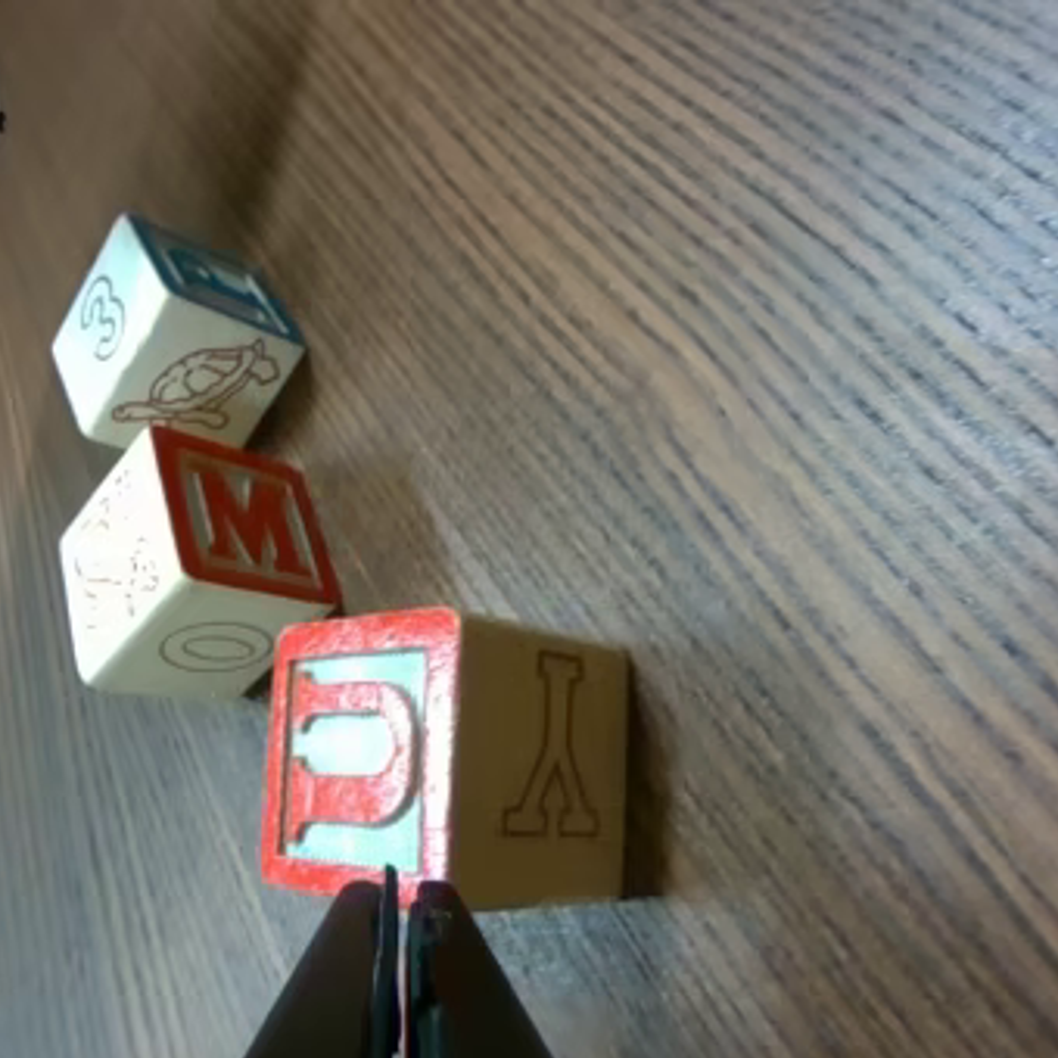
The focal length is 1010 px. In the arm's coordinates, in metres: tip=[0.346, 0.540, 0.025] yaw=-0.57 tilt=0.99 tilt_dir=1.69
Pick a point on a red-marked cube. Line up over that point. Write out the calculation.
Red-marked cube: at (449, 714)
Spot straight below the gripper: (594, 914)
Offset right in the picture: about 0.004 m
Offset up in the picture: about 0.019 m
Picture right, in the arm's axes = (cos(yaw), sin(yaw)) = (cos(-0.57), sin(-0.57)) = (0.842, -0.540)
Picture up, in the arm's axes = (-sin(yaw), cos(yaw)) = (0.540, 0.842)
Move = offset right * picture right + offset up * picture up = 0.004 * (0.842, -0.540) + 0.019 * (0.540, 0.842) = (0.014, 0.014) m
New position = tip + move = (0.346, 0.540) + (0.014, 0.014) = (0.360, 0.554) m
Distance to move = sqrt(0.014^2 + 0.014^2) = 0.01980 m
Lined up already (within 0.02 m)? 0.01980 < 0.02, so yes
